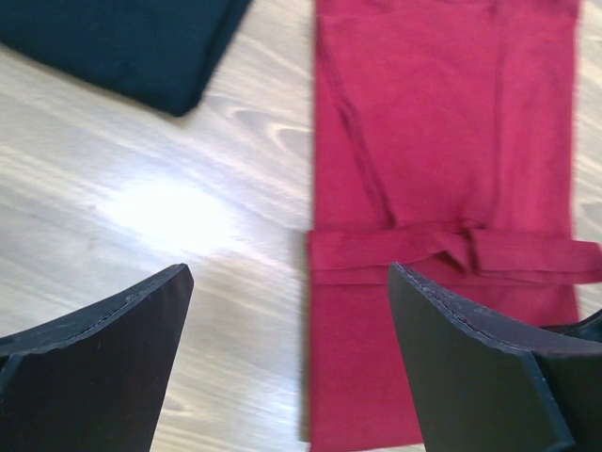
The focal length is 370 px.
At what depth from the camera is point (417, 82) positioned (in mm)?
314

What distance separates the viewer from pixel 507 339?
73 mm

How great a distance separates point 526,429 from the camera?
6.4 cm

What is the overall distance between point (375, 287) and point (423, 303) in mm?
183

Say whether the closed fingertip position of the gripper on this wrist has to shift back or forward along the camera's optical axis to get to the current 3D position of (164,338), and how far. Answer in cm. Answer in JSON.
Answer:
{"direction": "back", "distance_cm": 2.7}

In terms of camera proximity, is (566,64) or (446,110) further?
(566,64)

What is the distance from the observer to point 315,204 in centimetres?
28.5

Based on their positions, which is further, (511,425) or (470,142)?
(470,142)

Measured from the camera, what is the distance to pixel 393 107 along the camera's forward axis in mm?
307

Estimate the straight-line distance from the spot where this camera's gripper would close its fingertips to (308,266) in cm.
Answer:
13.5

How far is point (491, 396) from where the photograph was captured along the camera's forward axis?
71mm

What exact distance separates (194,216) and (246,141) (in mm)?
69

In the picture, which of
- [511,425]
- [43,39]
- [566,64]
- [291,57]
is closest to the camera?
[511,425]

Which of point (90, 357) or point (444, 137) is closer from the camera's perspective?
point (90, 357)

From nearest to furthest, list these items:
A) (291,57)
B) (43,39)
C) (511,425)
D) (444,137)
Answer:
(511,425)
(43,39)
(291,57)
(444,137)

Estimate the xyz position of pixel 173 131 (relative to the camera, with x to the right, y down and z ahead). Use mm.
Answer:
(-94, -72, 266)

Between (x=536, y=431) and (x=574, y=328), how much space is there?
18.5 centimetres

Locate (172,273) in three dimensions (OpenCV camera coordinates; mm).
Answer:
(-47, 15, 132)

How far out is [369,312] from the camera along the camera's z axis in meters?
0.285

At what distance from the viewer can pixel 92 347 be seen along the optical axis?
8.1 cm

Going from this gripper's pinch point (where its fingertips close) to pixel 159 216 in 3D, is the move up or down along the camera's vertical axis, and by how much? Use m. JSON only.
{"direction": "up", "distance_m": 0.027}

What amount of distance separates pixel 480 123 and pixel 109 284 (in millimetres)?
327

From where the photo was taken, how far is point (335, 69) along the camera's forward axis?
0.297m

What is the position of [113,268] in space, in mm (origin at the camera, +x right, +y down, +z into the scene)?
(-130, 26, 250)

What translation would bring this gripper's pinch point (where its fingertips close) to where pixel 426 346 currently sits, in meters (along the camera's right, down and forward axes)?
(0.042, 0.017, -0.042)

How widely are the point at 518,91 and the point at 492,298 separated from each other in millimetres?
192
